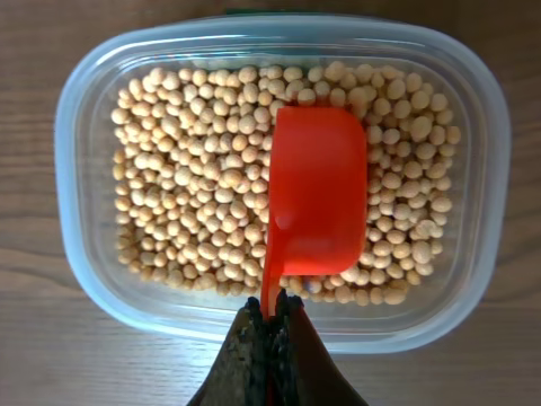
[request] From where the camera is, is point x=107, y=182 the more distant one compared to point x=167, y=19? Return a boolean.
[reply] False
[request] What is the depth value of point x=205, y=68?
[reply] 14.0 centimetres.
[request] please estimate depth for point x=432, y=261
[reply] 14.5 centimetres.
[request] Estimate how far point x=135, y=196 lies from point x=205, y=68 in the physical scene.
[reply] 6.0 centimetres.
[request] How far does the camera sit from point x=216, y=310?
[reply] 14.9 centimetres.
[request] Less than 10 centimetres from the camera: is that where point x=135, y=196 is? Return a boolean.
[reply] False
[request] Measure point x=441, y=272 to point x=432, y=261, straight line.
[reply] 0.5 centimetres.
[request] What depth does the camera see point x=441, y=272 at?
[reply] 14.4 centimetres.
